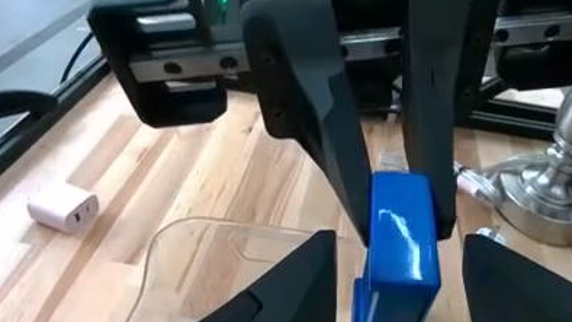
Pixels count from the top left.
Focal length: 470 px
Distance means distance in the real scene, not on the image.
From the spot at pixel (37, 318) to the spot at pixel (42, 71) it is two hundred fifty-eight centimetres.
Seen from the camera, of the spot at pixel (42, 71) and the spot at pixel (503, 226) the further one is the spot at pixel (42, 71).
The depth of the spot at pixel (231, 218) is fifty-two centimetres.
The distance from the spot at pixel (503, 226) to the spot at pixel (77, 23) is three hundred twenty-two centimetres.
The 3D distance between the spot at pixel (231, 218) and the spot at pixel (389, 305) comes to forty-two centimetres.
